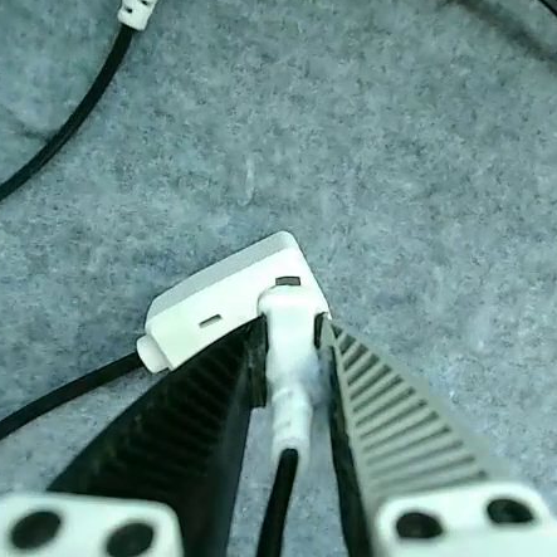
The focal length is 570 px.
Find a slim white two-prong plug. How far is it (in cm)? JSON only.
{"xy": [286, 381], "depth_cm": 12.3}
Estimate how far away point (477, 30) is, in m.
0.173
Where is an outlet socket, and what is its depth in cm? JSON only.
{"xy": [220, 306], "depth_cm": 16.0}
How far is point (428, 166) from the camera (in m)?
0.180
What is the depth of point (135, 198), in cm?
16.5
